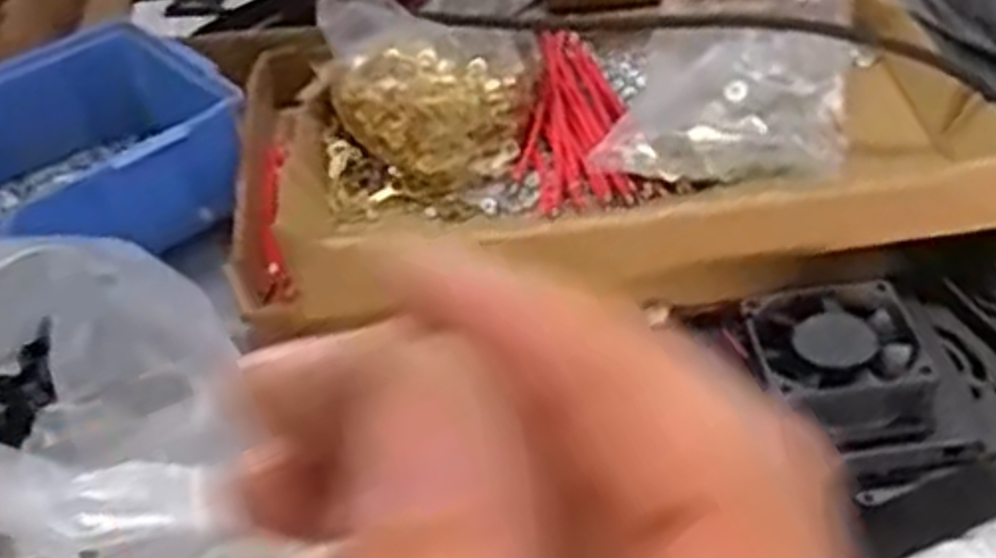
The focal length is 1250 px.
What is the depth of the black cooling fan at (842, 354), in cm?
46.5
